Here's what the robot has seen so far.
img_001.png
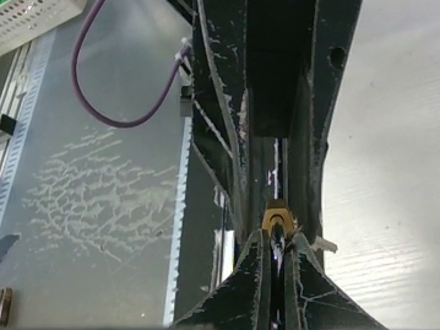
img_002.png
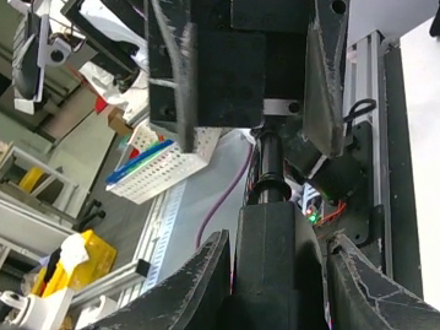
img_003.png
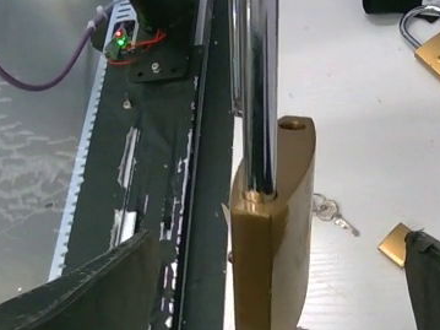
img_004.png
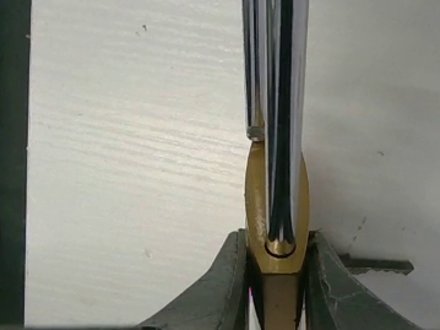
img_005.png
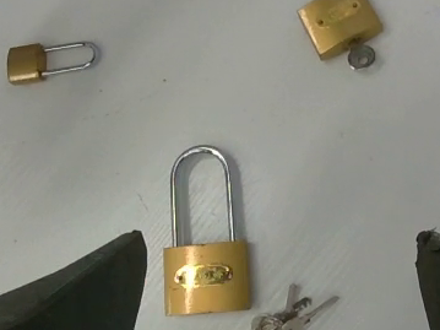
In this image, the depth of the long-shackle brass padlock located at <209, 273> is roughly 311mm.
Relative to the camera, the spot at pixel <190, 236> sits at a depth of 338mm.
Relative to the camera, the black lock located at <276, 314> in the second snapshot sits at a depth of 111mm.
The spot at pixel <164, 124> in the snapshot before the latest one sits 179mm from the camera.
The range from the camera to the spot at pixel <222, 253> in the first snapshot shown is 462mm.
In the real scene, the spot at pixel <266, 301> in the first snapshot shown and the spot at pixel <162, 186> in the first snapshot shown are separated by 473mm, point to point.
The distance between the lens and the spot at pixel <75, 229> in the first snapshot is 621mm.
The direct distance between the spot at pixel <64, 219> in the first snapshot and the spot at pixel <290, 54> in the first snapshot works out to 493mm.
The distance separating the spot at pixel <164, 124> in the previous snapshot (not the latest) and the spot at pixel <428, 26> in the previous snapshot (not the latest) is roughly 97mm.
